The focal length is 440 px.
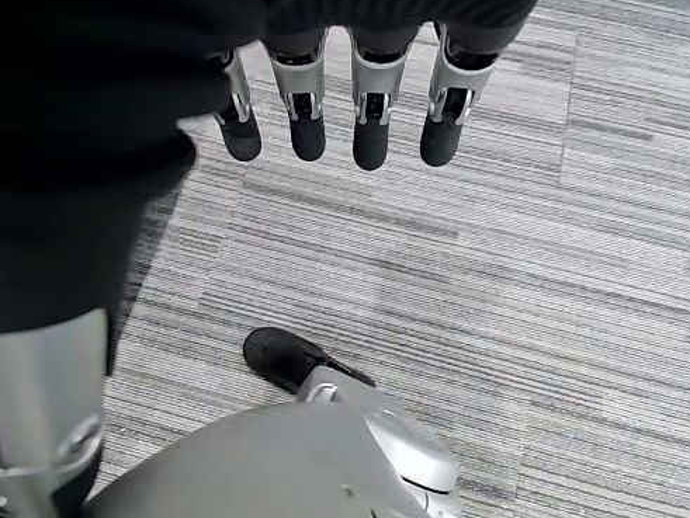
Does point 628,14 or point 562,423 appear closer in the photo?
point 562,423

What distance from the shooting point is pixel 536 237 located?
0.612 meters

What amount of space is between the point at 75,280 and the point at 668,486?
677mm

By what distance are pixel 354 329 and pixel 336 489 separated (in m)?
0.430

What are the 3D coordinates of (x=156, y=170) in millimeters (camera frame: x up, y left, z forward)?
(14, 29, 69)

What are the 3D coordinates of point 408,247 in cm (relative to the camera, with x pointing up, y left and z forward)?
(1.5, -8.6, 60.6)

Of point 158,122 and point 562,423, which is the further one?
point 562,423

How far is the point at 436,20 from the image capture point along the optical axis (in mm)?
85

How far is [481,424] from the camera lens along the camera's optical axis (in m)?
0.543

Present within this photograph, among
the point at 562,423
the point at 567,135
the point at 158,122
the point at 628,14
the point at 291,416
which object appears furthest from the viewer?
the point at 628,14

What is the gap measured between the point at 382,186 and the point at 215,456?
0.529m

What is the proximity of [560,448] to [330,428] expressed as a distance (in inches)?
17.91

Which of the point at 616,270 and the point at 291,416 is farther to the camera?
the point at 616,270

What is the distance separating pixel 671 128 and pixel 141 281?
30.92 inches

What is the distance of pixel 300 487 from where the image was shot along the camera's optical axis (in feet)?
0.438

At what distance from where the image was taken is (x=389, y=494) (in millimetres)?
163

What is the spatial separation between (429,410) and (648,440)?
0.263 metres

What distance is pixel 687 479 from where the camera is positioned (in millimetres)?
530

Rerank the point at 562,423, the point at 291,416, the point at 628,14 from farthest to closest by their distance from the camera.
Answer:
the point at 628,14, the point at 562,423, the point at 291,416

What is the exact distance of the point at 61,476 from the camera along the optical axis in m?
0.093

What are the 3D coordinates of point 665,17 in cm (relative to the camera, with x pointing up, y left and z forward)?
(38.6, -51.1, 71.9)

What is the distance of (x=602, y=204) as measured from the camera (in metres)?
0.627

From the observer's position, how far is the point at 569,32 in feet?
2.322
